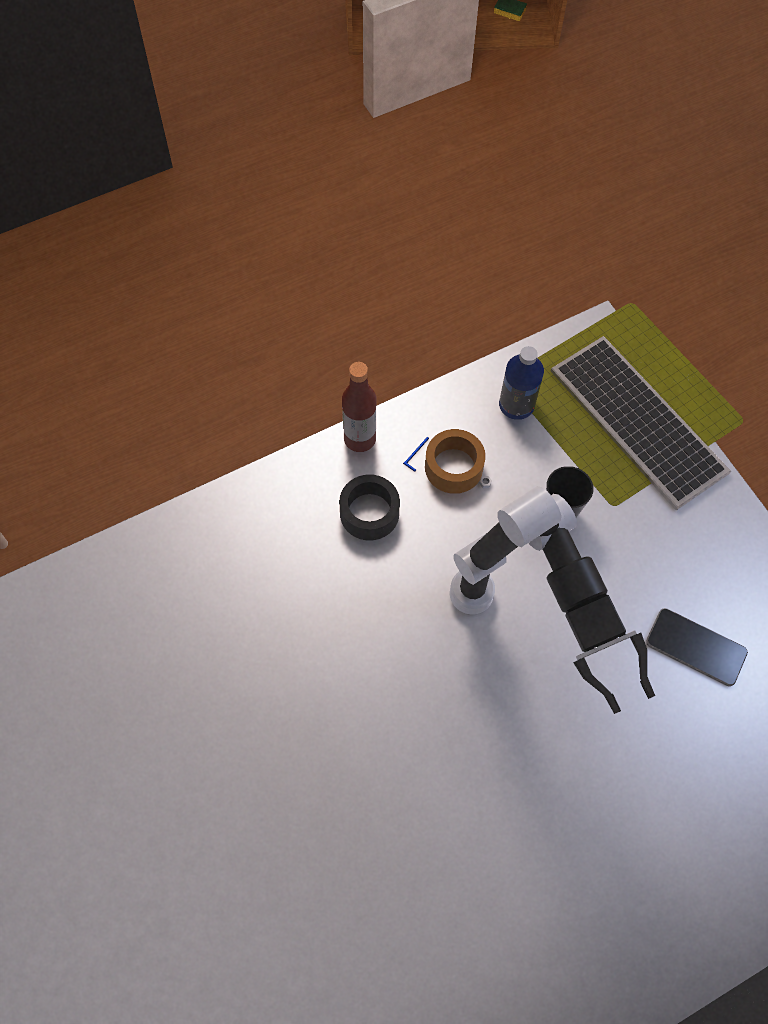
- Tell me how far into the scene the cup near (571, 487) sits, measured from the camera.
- 1.87 m
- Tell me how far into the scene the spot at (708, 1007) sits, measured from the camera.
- 1.53 m
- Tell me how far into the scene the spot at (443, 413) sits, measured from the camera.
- 1.99 m
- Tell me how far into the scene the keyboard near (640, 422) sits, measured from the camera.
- 1.96 m
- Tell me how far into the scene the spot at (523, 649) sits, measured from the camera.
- 1.79 m
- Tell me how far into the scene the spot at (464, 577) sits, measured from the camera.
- 1.70 m
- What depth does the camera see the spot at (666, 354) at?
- 2.05 m
